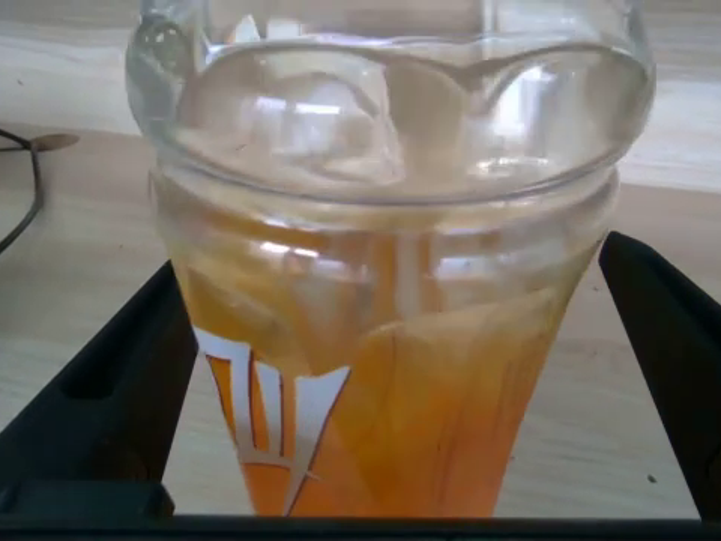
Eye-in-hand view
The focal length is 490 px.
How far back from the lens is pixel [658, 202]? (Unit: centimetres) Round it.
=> 39 centimetres
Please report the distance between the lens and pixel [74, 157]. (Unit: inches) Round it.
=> 19 inches
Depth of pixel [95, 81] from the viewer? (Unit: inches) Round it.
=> 20 inches
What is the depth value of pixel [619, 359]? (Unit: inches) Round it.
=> 10 inches
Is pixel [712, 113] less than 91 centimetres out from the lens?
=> yes
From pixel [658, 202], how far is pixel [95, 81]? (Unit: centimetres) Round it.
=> 53 centimetres
